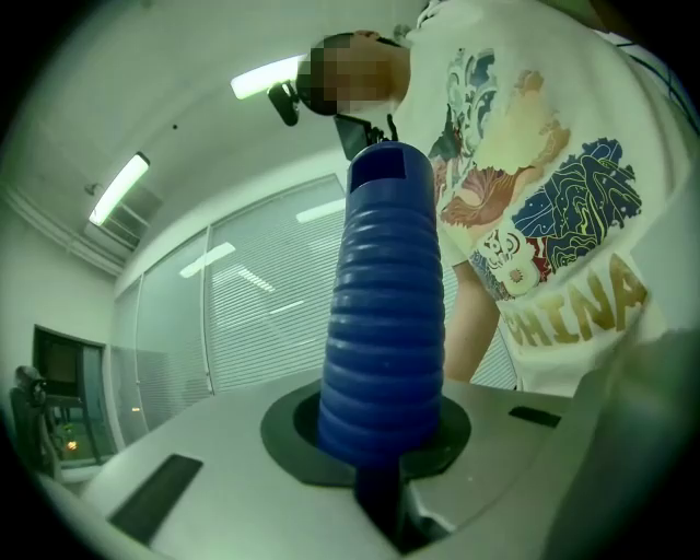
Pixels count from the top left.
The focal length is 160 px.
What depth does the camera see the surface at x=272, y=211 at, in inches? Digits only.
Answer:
47.8
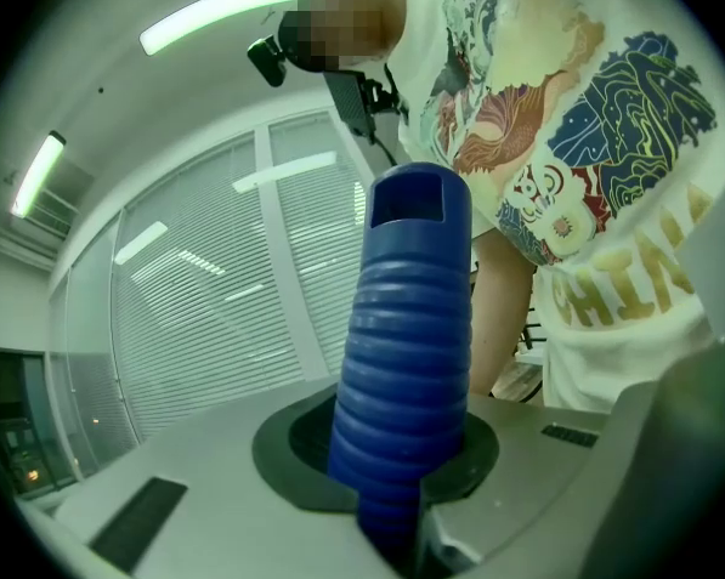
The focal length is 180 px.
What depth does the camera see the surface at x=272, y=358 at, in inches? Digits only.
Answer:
25.8
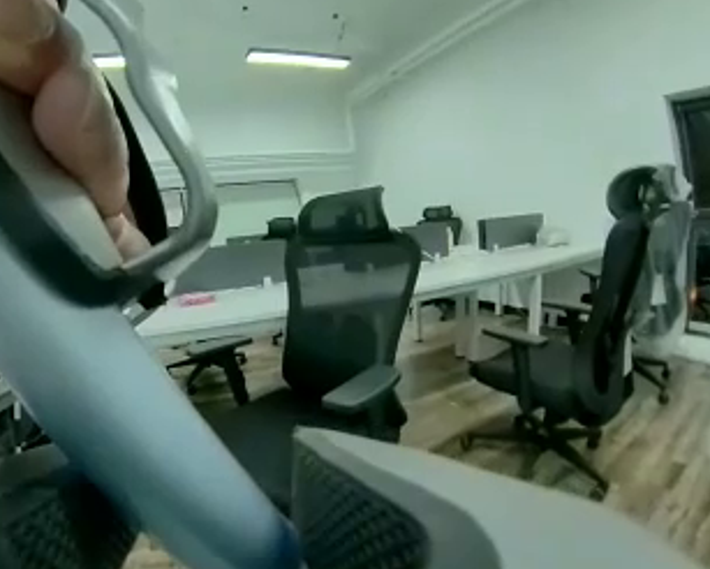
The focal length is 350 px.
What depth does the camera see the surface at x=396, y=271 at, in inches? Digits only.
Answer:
47.8
